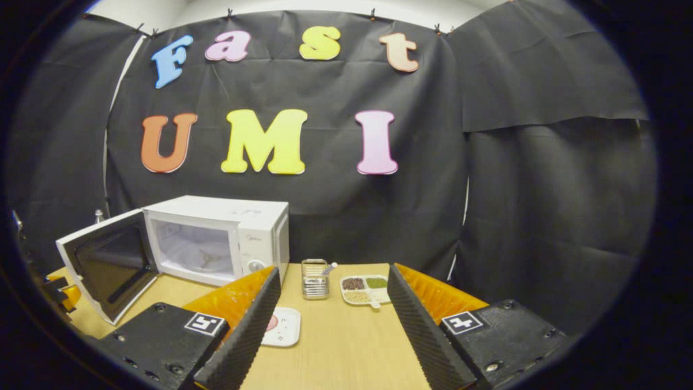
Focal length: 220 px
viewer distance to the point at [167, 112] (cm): 70.0
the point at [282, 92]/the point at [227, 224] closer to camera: point at [227, 224]
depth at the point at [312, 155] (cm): 86.7
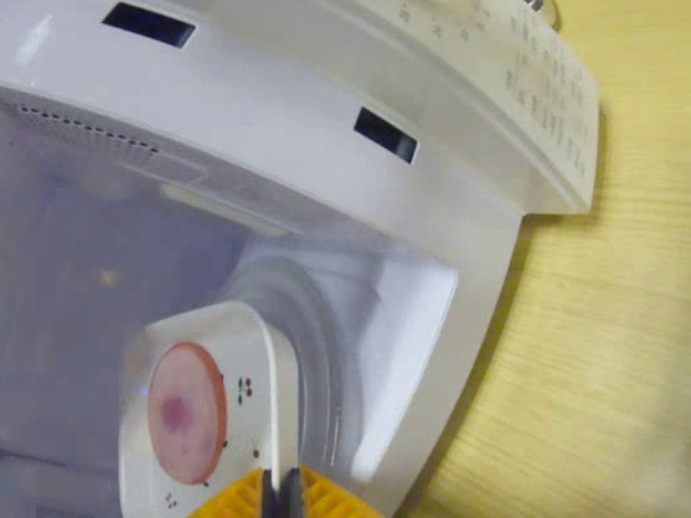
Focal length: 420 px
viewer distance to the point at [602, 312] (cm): 14.3
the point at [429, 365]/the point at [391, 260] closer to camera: point at [429, 365]
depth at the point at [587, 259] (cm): 15.7
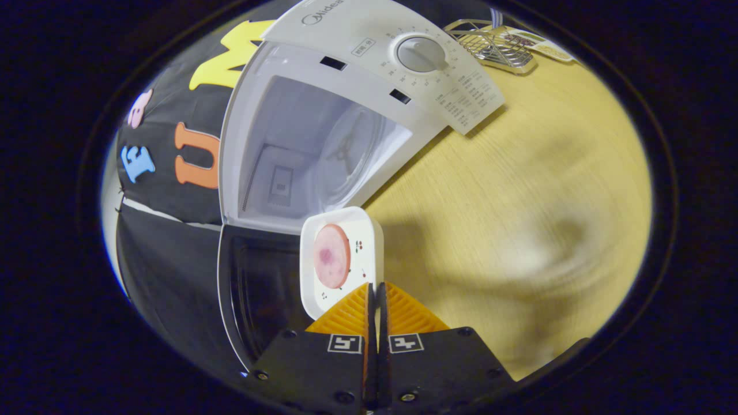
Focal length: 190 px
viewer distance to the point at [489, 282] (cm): 14.5
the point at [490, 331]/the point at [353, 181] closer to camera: point at [490, 331]
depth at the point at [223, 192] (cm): 19.7
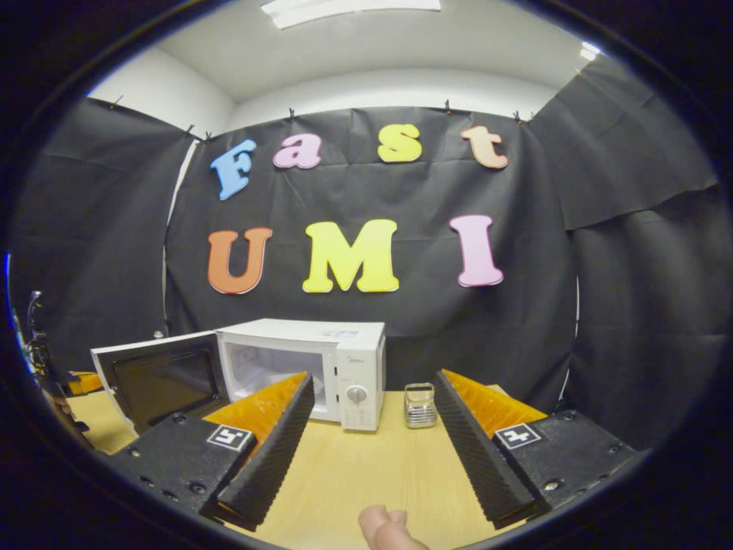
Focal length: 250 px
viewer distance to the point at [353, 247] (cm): 90.0
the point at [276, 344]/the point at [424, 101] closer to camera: point at [276, 344]
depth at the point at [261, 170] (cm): 97.8
